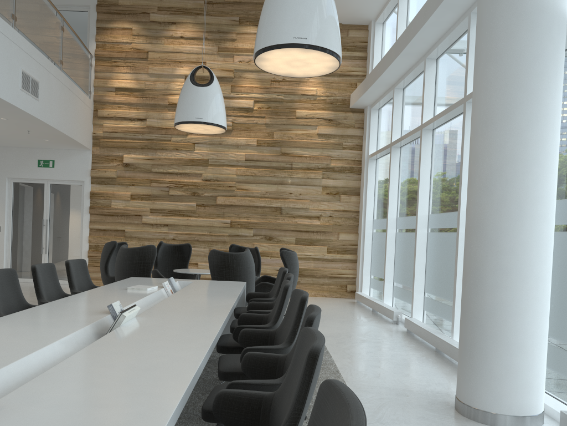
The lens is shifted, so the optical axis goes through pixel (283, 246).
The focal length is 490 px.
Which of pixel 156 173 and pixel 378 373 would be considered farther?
pixel 156 173

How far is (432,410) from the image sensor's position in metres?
4.04

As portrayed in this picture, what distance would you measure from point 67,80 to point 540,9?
27.5 ft

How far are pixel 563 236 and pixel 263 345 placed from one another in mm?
2739

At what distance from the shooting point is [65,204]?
11350 millimetres

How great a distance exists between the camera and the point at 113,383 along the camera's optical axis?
2.04 meters

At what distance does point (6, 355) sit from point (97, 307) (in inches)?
60.1

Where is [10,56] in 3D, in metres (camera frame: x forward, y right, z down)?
(7.06, -3.92, -2.74)

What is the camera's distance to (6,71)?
6951 millimetres

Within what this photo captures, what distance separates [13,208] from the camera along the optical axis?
448 inches

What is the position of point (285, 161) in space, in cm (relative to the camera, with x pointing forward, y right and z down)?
(1107, 6, -193)

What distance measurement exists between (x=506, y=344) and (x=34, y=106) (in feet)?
25.2

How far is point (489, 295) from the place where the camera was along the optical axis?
148 inches

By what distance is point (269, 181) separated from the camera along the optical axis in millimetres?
11115

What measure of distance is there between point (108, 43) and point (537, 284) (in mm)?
10658

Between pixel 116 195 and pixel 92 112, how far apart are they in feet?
6.44

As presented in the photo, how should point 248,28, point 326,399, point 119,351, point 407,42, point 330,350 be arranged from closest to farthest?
1. point 326,399
2. point 119,351
3. point 330,350
4. point 407,42
5. point 248,28

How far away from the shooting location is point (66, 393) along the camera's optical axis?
1892 millimetres

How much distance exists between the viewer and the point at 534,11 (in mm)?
3629

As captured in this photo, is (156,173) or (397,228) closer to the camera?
(397,228)

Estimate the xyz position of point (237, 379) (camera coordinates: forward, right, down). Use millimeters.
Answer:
(3365, -317, 903)

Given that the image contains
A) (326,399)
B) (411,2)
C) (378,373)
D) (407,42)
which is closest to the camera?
(326,399)
